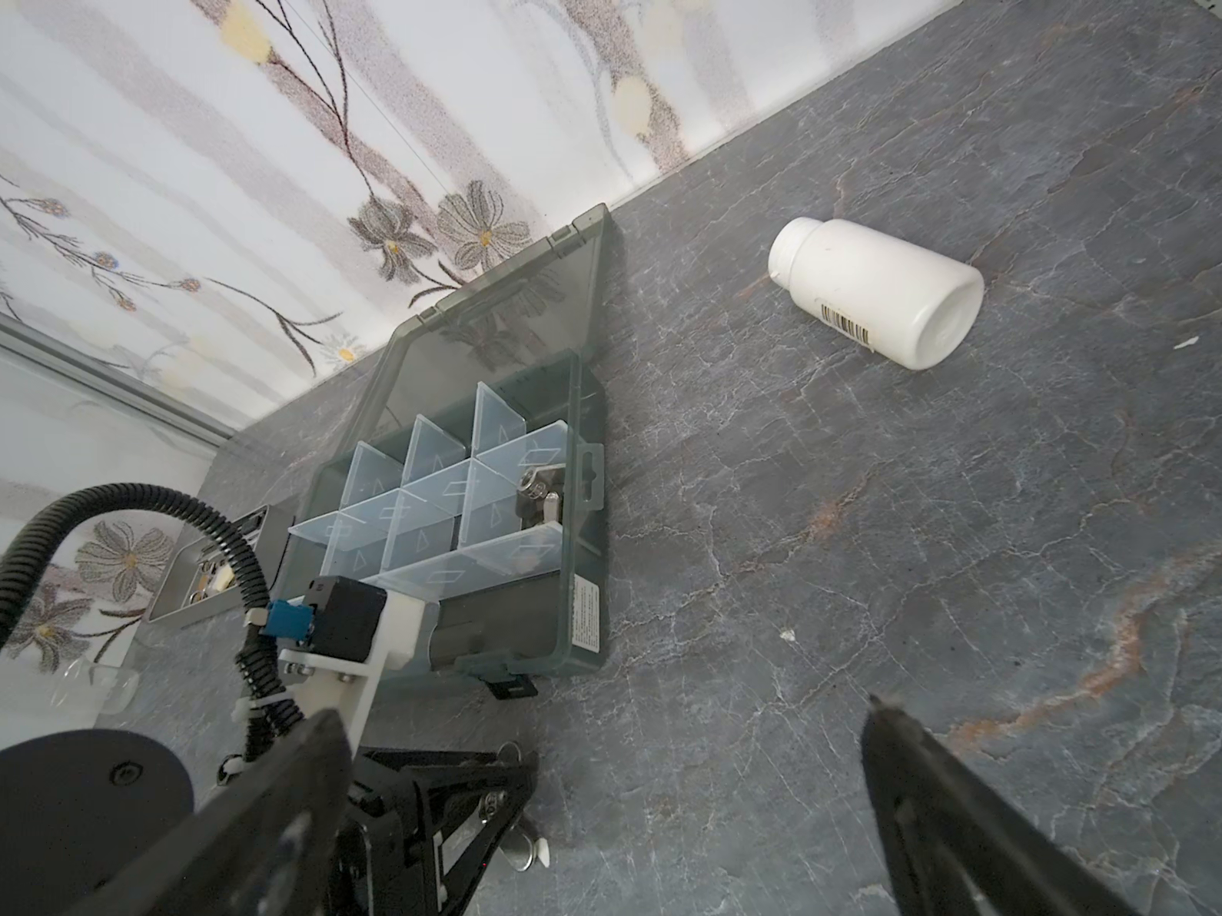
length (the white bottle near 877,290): 11.0cm
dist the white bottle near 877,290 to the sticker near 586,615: 21.4cm
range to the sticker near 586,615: 28.5cm
